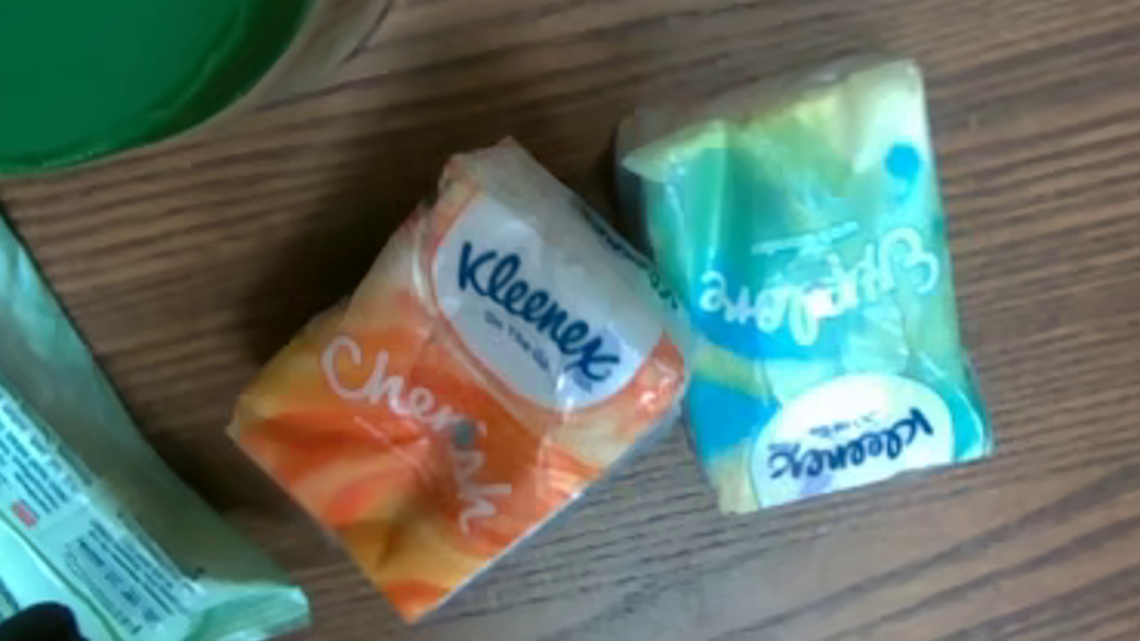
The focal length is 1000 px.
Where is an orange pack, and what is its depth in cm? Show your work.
Position in the image: (457, 399)
Opposite edges: (367, 274), (577, 496)
Span in the image = sqrt((577 - 367)**2 + (496 - 274)**2) = 306 px
Actual span ~ 5.0 cm
Distance = focal length * actual span / span in the image = 1000 * 5.0 / 306 = 16.3 cm
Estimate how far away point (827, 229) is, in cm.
16.4
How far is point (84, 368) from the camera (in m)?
0.193
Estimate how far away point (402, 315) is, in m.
0.160
